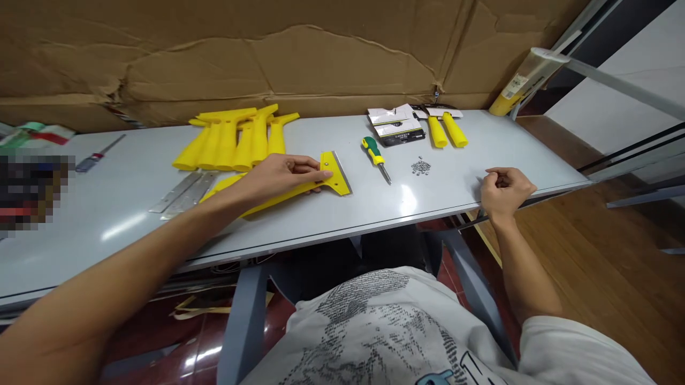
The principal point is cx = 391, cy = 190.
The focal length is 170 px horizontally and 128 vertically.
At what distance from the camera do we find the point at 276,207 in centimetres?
29.1

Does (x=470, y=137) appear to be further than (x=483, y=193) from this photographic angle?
Yes

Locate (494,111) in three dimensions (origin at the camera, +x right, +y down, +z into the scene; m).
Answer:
(0.306, -0.314, 0.512)

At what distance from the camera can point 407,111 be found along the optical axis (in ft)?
1.401

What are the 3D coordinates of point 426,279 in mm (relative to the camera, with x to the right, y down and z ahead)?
(87, 299, 435)

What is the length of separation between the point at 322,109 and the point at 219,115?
20.3 centimetres

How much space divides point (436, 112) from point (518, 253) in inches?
17.92

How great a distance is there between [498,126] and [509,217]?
36.0cm

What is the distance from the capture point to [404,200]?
0.317m

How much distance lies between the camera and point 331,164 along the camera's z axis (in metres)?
0.289

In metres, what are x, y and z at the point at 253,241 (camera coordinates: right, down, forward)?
(-0.213, 0.103, 0.264)

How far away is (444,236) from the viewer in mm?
503

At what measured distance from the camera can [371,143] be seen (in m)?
0.362

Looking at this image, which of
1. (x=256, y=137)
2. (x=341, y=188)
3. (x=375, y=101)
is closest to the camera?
(x=341, y=188)

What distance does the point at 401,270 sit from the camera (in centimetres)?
43.2

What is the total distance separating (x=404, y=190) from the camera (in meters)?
0.327

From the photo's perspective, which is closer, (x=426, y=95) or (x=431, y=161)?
(x=431, y=161)

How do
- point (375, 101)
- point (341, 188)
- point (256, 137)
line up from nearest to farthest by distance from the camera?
point (341, 188) < point (256, 137) < point (375, 101)

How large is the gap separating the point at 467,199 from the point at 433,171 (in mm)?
101

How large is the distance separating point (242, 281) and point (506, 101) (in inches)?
34.85

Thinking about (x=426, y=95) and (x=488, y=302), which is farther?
(x=426, y=95)

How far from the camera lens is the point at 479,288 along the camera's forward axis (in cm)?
38.3

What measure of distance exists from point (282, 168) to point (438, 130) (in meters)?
0.345
